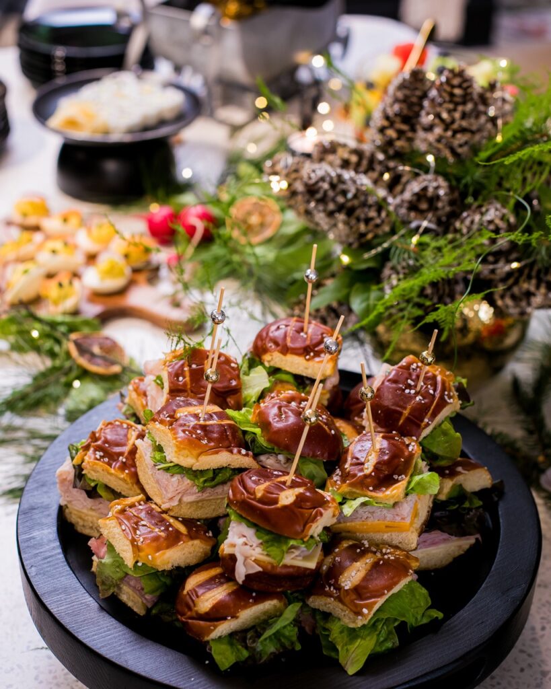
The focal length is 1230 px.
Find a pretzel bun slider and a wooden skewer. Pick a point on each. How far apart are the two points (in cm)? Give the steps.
Pretzel bun slider: at (274, 529), depth ≈ 70.9 cm
Wooden skewer: at (305, 432), depth ≈ 72.6 cm
Offset across the image ≈ 5.8 cm
Depth offset = 72.6 - 70.9 = 1.7 cm
Total distance = sqrt(offset across the image^2 + depth offset^2) = sqrt(5.8^2 + 1.7^2) = 6.0 cm
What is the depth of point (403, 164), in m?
1.015
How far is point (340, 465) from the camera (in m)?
0.765
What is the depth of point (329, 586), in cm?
72.8
